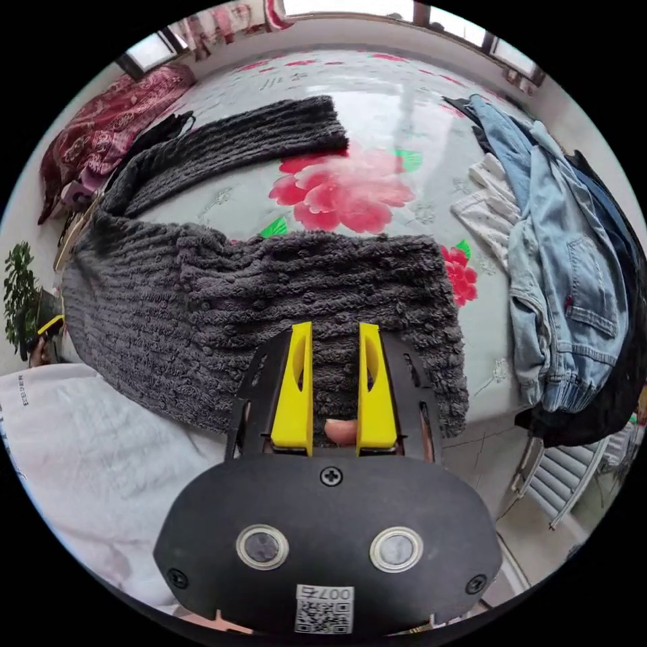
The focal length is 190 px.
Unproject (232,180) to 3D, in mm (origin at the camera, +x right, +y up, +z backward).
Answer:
(-160, 260, -240)

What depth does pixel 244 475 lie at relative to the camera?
4.3 cm

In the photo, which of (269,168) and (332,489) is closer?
(332,489)

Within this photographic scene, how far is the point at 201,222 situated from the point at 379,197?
273 mm

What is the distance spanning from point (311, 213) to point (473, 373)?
0.971ft

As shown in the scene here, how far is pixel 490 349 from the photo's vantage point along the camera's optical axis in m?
0.191

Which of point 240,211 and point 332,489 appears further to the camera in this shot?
point 240,211

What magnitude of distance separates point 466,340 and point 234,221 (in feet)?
1.172

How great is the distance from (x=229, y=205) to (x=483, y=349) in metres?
0.421

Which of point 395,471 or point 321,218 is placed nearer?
point 395,471

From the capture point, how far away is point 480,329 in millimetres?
194

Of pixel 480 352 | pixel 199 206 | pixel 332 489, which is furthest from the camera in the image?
pixel 199 206

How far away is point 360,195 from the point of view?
8.51 inches

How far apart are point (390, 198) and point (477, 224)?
138 mm

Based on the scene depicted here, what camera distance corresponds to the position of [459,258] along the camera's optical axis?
0.201 m

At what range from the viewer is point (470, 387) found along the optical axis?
19.2 centimetres

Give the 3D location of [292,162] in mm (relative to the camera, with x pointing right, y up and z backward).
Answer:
(-52, 271, -230)

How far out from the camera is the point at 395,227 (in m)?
0.210

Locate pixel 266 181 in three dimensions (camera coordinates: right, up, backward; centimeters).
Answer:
(-9.1, 23.3, -23.2)

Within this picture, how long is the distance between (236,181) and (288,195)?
0.115 m

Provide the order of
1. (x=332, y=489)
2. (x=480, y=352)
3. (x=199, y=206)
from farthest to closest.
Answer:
(x=199, y=206) > (x=480, y=352) > (x=332, y=489)

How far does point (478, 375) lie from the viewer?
0.629ft

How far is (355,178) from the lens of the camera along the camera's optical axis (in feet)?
0.715
